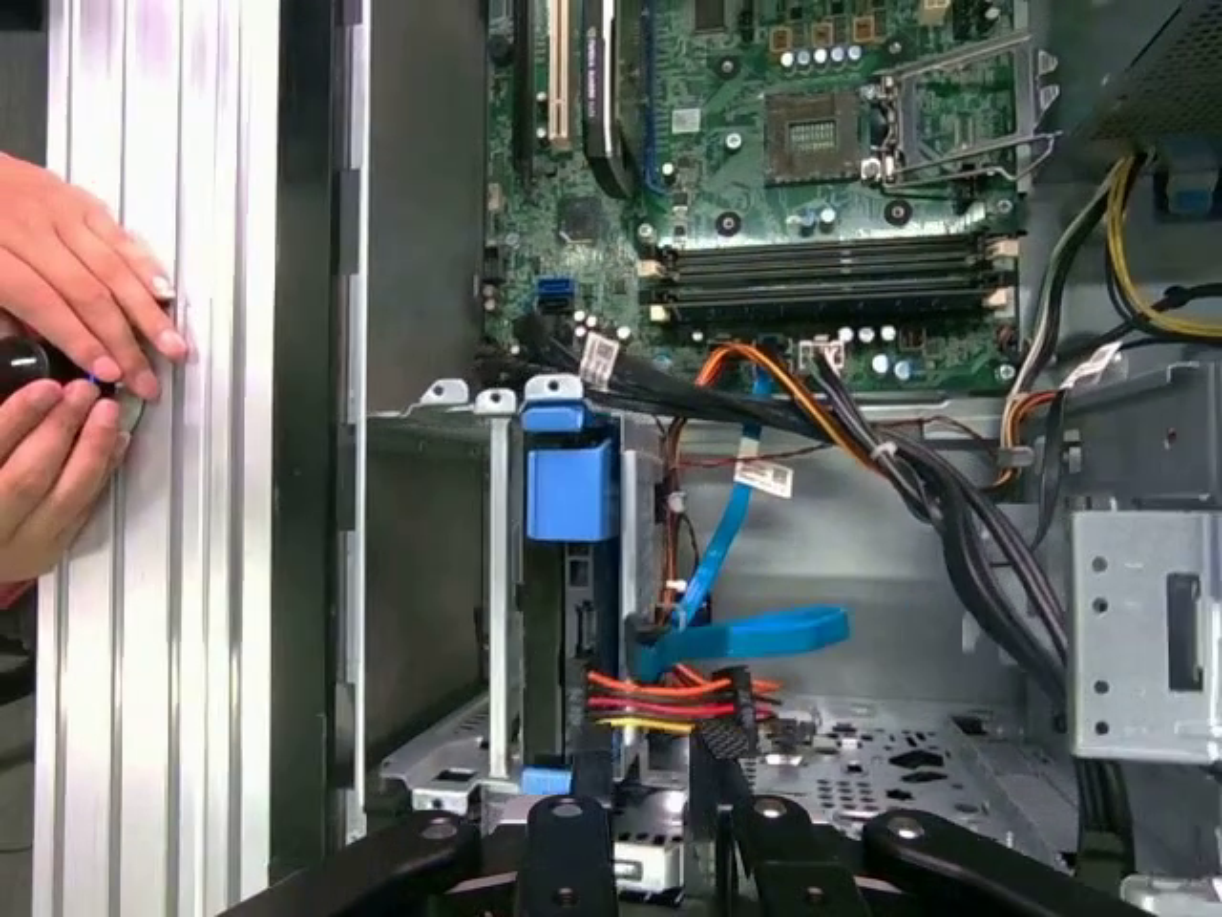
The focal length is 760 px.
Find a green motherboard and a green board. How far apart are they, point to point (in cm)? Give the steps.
Green motherboard: at (753, 128), depth ≈ 35.3 cm
Green board: at (711, 81), depth ≈ 35.8 cm
Gap in the image plane ≈ 3.2 cm
Depth gap = 35.8 − 35.3 = 0.5 cm
Straight-line distance = √(gap in the image plane² + depth gap²) = √(3.2² + 0.5²) = 3.2 cm
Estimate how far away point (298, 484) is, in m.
0.220
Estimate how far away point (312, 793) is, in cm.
21.8
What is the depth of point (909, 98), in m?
0.333
